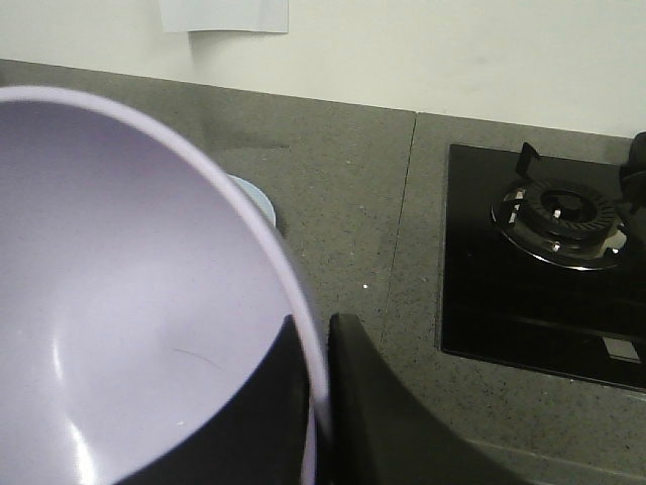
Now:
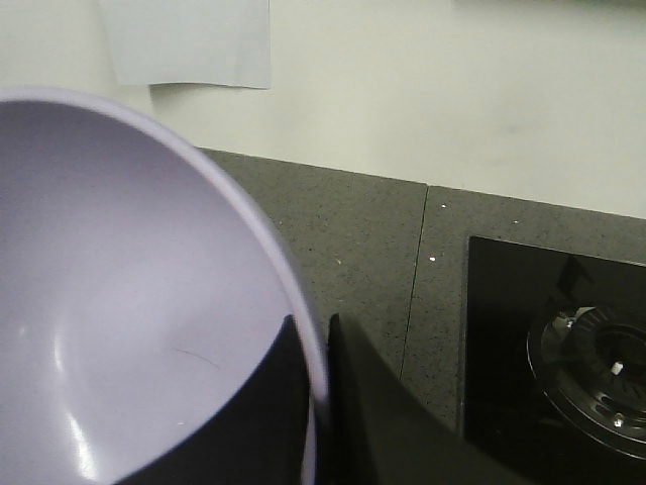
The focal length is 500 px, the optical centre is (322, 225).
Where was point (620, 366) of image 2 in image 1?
[558, 212]
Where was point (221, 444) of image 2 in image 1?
on the gripper
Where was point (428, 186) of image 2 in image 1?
[416, 114]
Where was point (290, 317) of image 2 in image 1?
on the gripper
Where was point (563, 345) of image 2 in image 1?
[518, 204]
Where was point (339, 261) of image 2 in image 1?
[349, 162]
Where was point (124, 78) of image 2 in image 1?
[170, 24]
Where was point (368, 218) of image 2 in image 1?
[370, 135]
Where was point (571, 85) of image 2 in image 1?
[526, 21]
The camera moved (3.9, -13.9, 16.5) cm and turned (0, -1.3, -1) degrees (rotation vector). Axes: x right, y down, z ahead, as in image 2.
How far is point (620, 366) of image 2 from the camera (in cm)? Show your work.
Same point in image 1: (558, 212)
Lens distortion: small
With the camera's turn undone = (558, 212) rotated by (0, 1.3, 1) degrees = (572, 216)
Shift in y = 216 - 366 = -150 px
Pixels from centre = 216 - 225 = -9 px
Depth = (focal length * move down - pixels from centre * move ahead) / shift = (500 * (-13.9) - (-9) * 16.5) / (-150) = (-6950 - (-148.5)) / (-150) = -6801.5 / (-150) = 45.3 cm
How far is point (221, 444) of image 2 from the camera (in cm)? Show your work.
Same point in image 1: it moves with the camera, so can't triangulate
Depth ~ 6.7 cm
